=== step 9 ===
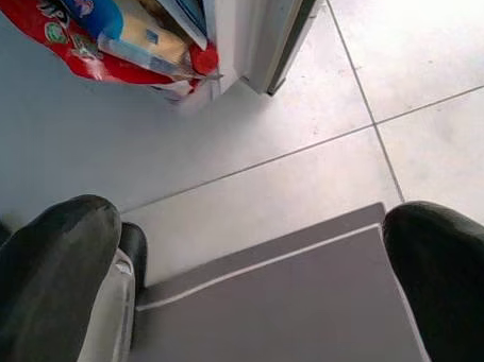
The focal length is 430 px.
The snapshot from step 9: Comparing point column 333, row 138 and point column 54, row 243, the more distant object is point column 333, row 138.
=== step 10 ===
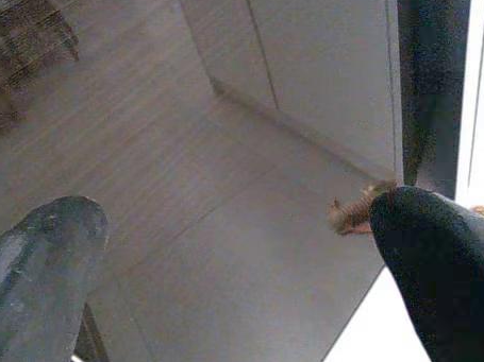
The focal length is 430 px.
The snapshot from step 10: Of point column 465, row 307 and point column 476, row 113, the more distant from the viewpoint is point column 476, row 113.
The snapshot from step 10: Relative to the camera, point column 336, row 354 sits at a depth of 762 mm.
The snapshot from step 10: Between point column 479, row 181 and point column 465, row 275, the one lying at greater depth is point column 479, row 181.
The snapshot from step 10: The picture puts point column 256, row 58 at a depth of 897 mm.
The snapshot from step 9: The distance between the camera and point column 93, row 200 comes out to 92 mm.
